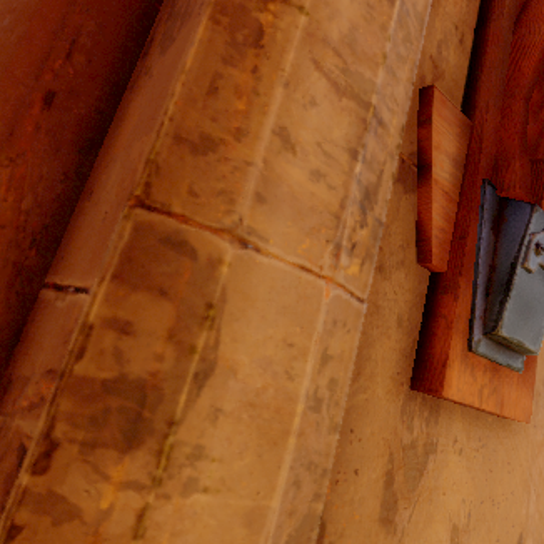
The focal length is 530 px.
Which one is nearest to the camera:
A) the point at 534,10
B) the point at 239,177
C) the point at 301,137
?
the point at 239,177

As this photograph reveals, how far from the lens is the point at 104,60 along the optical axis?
85 centimetres

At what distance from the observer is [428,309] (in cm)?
93

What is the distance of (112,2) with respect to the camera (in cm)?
86

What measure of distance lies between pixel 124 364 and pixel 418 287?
57cm

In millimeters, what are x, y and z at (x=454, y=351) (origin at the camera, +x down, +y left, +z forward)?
(127, -306, 884)

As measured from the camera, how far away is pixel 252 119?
22.9 inches

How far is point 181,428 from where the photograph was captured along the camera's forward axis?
54 centimetres

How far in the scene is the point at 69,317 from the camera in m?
0.69

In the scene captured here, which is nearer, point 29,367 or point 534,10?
point 29,367

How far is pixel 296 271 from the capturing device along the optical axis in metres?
0.62

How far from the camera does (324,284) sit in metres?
0.64

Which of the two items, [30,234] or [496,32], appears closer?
[30,234]

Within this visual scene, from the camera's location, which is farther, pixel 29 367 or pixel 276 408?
pixel 29 367

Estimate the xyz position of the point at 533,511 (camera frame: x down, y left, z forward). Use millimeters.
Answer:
(507, -567, 1176)

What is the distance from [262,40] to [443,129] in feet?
1.51

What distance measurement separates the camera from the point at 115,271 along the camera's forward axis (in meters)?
0.52

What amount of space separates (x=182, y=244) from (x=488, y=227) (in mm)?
615

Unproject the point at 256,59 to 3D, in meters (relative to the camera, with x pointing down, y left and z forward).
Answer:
(-0.25, 0.02, 0.59)

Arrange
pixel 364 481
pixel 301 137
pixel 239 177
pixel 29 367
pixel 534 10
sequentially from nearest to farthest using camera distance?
pixel 239 177
pixel 301 137
pixel 29 367
pixel 364 481
pixel 534 10

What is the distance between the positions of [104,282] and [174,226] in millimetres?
83

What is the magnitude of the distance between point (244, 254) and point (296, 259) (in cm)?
7

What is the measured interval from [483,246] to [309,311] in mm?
449
